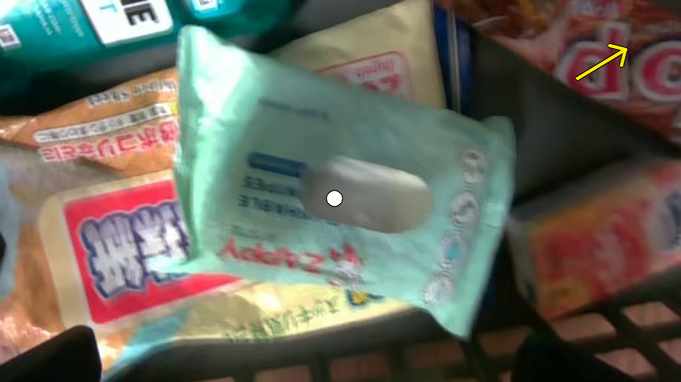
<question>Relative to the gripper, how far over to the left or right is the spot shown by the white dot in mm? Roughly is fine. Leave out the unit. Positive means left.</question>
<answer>-11</answer>
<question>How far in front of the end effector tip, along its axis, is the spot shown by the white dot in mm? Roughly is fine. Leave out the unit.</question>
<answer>61</answer>
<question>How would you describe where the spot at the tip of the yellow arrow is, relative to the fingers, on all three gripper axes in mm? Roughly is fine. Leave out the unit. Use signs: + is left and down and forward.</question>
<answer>(-122, -51, 102)</answer>
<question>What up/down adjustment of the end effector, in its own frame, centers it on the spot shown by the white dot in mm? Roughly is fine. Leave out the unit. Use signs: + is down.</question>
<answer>-8</answer>
